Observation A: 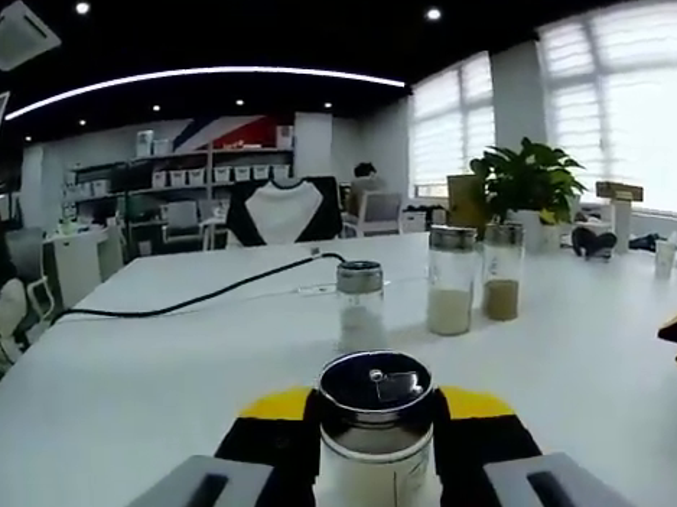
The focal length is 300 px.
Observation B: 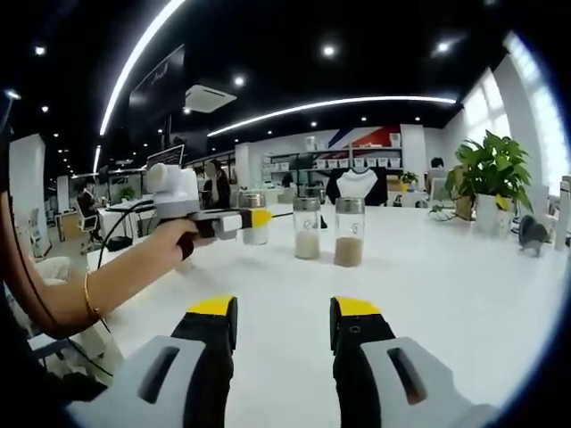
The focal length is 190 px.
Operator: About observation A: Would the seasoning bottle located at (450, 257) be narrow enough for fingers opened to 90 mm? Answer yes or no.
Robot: Yes.
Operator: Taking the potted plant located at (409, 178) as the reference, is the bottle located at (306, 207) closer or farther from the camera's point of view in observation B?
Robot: Closer.
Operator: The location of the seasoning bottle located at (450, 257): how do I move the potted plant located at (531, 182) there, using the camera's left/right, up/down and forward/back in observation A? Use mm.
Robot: Left 394 mm, down 227 mm, back 513 mm.
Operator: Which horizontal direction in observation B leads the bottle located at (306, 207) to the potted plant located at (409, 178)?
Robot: Right.
